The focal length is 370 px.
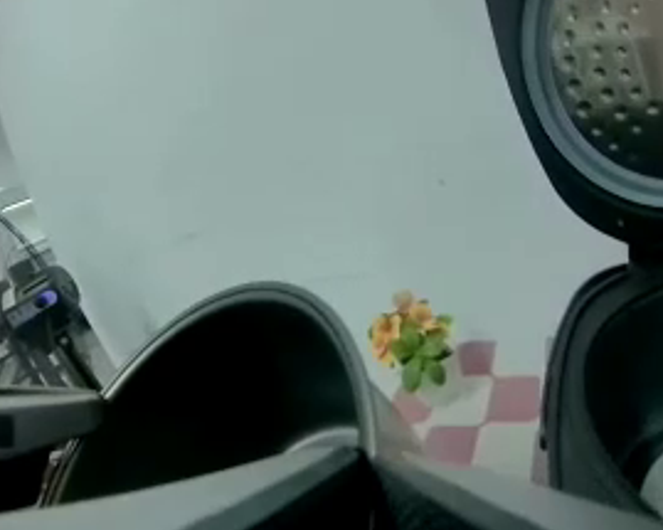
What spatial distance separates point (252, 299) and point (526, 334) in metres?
0.465

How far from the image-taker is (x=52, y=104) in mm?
939

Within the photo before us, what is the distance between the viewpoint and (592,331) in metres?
0.209

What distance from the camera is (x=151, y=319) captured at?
3.586 feet

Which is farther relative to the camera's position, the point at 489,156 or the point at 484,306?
the point at 484,306

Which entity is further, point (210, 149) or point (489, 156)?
point (210, 149)

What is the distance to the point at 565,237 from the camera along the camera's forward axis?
16.43 inches

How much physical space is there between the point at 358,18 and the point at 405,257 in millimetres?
345

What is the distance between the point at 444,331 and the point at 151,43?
2.429 ft

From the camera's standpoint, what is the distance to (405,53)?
0.432 meters

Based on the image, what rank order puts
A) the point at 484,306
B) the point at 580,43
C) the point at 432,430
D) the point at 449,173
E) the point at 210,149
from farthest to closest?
the point at 210,149 → the point at 484,306 → the point at 449,173 → the point at 432,430 → the point at 580,43

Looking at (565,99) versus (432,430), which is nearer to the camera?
(565,99)

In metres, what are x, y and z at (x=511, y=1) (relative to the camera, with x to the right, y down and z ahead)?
(0.113, -0.175, 0.197)

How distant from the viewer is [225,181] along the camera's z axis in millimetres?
688

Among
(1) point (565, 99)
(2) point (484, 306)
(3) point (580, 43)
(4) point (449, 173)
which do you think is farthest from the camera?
(2) point (484, 306)

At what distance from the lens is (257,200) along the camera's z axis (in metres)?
0.666

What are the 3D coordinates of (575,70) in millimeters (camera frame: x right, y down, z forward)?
(168, -140, 212)

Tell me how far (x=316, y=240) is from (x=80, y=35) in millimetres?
796

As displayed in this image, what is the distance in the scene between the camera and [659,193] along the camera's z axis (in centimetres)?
21.7

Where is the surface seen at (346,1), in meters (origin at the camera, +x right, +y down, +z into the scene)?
(0.012, -0.352, 0.439)

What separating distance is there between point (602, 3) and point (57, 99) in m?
1.247

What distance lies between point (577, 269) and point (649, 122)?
26.5 centimetres

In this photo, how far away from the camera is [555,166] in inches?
9.48
